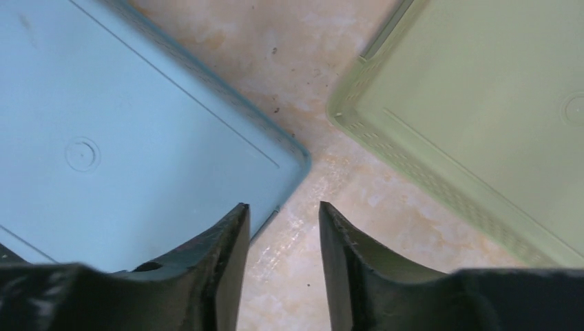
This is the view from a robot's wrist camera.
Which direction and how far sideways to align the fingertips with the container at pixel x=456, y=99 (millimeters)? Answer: right 122
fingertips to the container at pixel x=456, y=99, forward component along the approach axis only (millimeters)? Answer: 92
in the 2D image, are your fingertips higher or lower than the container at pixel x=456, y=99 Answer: lower
